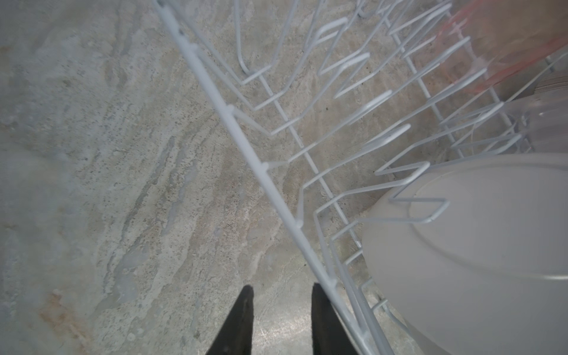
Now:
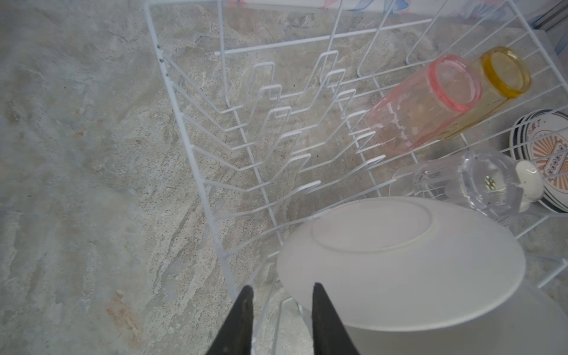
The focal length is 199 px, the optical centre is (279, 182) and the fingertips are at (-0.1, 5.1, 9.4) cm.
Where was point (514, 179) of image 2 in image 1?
out of view
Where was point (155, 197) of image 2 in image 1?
[97, 164]
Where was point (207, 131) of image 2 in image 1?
[169, 70]
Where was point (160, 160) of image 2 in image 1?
[101, 111]
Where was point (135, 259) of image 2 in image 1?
[75, 249]
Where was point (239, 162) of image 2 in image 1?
[216, 116]
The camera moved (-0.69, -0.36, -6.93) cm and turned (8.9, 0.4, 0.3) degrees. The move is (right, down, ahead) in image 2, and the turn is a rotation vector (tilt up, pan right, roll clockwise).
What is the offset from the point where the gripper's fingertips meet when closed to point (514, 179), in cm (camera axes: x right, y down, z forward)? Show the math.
In image 1: out of view, so can't triangulate
Depth by eye ≈ 19.9 cm
Right of the camera = (x - centre x) × depth / focal length = (514 - 279) × 19.9 / 199 = 23.5 cm
Down from the camera = (y - centre y) × depth / focal length = (179 - 182) × 19.9 / 199 = -0.3 cm
From the fingertips = (right, down, depth) - fingertips = (23.5, -0.3, 19.9) - (-0.1, 5.1, 9.4) = (23.6, -5.4, 10.5) cm
Between the fingers? no
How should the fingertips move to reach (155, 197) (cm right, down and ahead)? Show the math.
In image 1: (97, 164)
Lens distortion: small
Corrected for the turn = (97, 164) rotated by (-8.9, -0.4, -0.3) degrees = (95, 196)
Disparity in x = 95 - 155 = -60 px
Pixels from centre = 95 - 279 = -184 px
Depth = (focal length × move right - pixels from centre × move ahead) / disparity = (199 × (-0.69) - (-184) × (-6.93)) / (-60) = (-137.31 - 1275.12) / (-60) = -1412.43 / (-60) = 23.5 cm
Right of the camera = (x - centre x) × depth / focal length = (155 - 279) × 23.5 / 199 = -14.6 cm
Down from the camera = (y - centre y) × depth / focal length = (197 - 182) × 23.5 / 199 = 1.8 cm
From the fingertips = (right, down, depth) - fingertips = (-14.6, 1.8, 23.5) - (-0.1, 5.1, 9.4) = (-14.5, -3.3, 14.1) cm
Between the fingers? no
